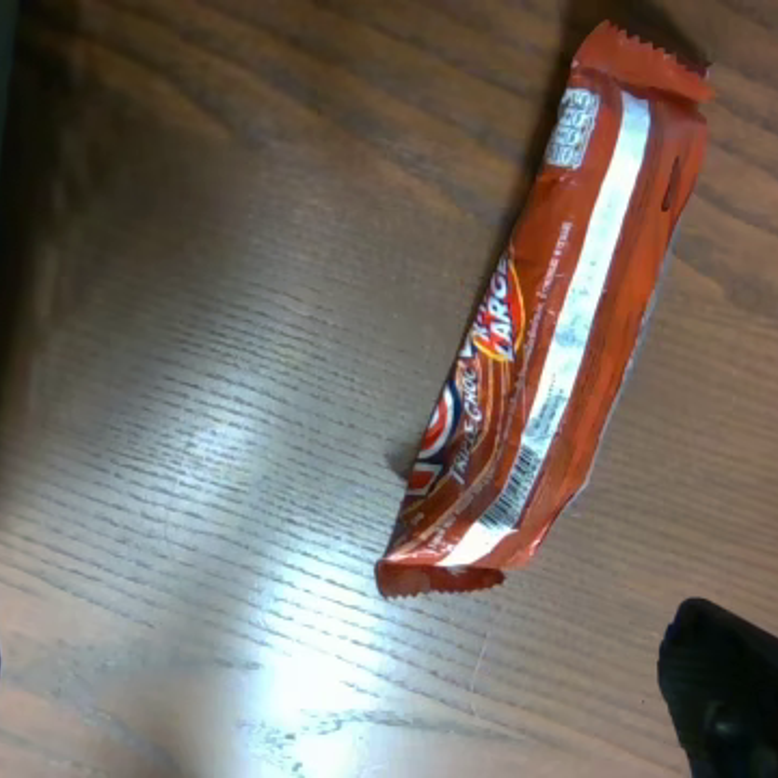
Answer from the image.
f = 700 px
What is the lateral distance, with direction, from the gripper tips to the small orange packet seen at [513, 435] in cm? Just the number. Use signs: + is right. 5.6
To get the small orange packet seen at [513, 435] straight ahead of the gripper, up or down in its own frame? down
